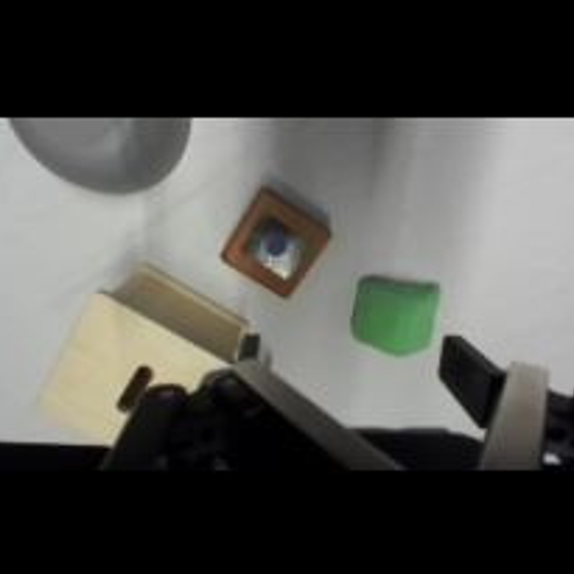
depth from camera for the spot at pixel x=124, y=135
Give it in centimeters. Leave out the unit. 31.6
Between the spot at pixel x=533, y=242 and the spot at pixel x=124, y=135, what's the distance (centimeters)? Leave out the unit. 45.7
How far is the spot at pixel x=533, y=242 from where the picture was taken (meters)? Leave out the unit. 0.404
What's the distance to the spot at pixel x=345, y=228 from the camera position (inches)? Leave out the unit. 15.6
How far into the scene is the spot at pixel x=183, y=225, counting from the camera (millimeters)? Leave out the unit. 392
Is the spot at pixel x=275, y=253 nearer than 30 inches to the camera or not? yes
